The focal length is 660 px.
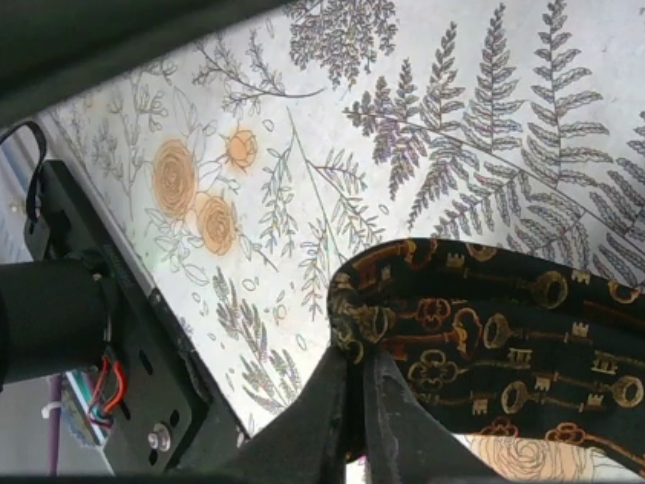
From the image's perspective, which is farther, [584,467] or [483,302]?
[584,467]

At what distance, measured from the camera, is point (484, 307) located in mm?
157

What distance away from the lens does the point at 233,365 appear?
311 millimetres

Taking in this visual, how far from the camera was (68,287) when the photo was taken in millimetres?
355

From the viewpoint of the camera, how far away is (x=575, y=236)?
19.0 centimetres

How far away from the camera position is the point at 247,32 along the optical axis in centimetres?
28.9

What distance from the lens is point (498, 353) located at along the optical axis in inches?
6.26

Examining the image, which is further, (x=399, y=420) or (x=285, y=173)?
(x=285, y=173)

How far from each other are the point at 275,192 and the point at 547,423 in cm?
15.5

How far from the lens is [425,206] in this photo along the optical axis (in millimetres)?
227

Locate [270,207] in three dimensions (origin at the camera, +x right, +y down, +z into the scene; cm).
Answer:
(-2.2, -1.4, 28.5)

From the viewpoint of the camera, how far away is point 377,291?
0.511ft

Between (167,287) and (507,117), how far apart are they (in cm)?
20.7

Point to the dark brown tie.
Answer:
(627, 379)

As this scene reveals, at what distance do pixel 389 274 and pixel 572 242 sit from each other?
0.07 metres

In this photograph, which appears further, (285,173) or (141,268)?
(141,268)

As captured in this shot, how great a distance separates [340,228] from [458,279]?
0.10 m

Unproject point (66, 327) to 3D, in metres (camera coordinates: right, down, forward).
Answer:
(-0.132, 0.044, 0.348)
